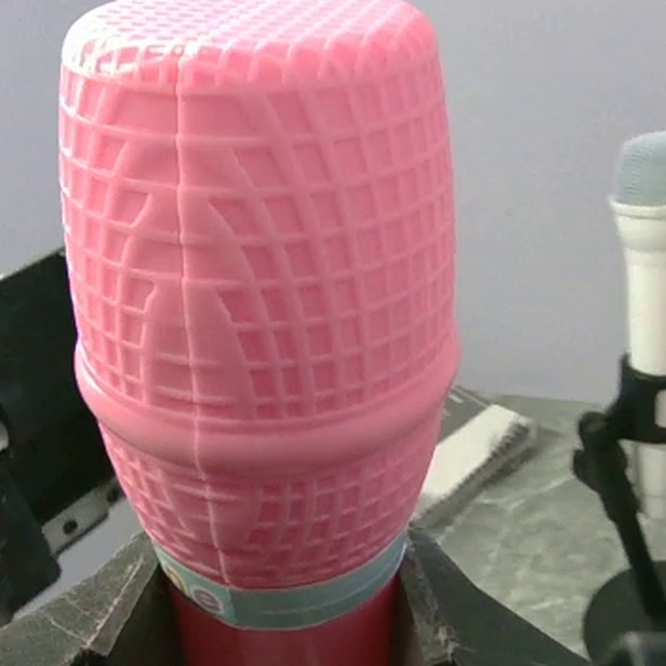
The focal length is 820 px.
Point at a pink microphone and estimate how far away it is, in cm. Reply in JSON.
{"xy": [256, 161], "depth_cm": 7.0}
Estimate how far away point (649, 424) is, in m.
0.480
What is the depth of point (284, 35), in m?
0.070
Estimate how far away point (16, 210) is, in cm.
79.1
